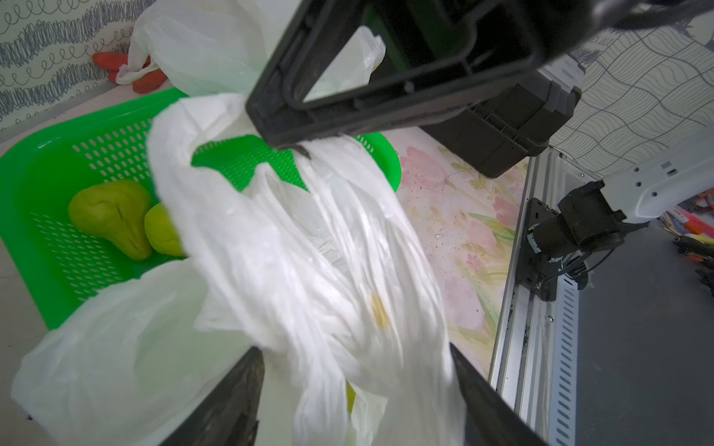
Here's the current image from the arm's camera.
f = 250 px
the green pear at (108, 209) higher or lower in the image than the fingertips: Higher.
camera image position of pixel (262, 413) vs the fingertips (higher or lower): Lower.
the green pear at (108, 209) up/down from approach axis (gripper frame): Down by 2.2cm.
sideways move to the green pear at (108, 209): Left by 25.1cm.
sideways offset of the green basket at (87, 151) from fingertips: Left by 28.8cm.
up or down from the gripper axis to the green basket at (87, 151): Up.
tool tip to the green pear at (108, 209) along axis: 17.1cm.
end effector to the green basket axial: 21.2cm.
